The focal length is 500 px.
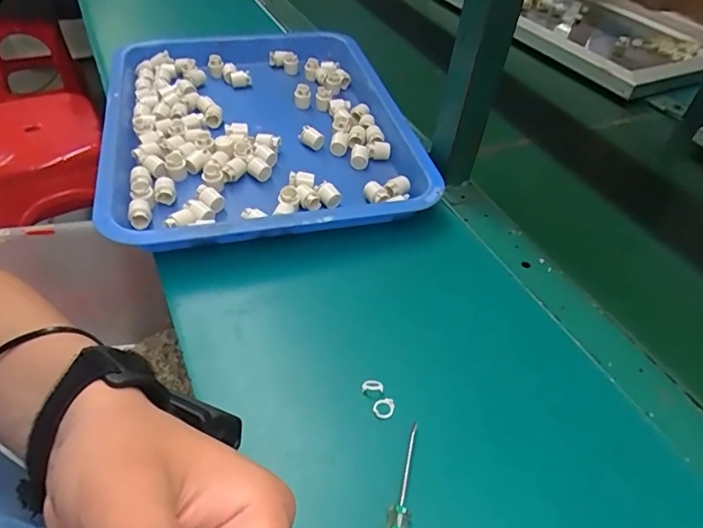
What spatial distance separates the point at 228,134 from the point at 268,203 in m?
0.13

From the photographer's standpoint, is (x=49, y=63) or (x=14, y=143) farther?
(x=49, y=63)

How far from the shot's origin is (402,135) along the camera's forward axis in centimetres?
59.3

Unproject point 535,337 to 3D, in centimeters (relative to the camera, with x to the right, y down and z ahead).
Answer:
(16.3, 6.5, 44.6)

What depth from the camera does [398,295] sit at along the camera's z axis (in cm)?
49.5

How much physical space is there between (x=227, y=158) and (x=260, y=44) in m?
0.30

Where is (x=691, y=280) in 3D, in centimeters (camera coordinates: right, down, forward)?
(36.1, 1.7, 53.6)

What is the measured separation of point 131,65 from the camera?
2.342ft

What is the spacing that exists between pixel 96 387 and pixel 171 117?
48.2 cm

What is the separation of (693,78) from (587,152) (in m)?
0.24

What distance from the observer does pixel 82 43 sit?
2023 millimetres

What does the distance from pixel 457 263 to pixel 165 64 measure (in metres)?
0.51

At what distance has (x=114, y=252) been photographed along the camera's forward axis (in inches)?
40.37

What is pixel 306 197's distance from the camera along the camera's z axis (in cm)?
52.7

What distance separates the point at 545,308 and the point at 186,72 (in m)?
0.57

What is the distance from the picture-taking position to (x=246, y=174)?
0.56 meters

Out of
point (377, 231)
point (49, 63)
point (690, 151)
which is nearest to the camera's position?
point (377, 231)

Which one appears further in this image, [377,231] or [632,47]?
[632,47]

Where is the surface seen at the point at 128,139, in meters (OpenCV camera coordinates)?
(-0.259, -0.145, 0.584)

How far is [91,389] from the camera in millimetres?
213

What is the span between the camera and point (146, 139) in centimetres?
58.6

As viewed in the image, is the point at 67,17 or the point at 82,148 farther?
the point at 67,17

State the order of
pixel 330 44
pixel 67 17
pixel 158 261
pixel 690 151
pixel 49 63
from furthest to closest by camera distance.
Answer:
pixel 49 63, pixel 67 17, pixel 330 44, pixel 690 151, pixel 158 261
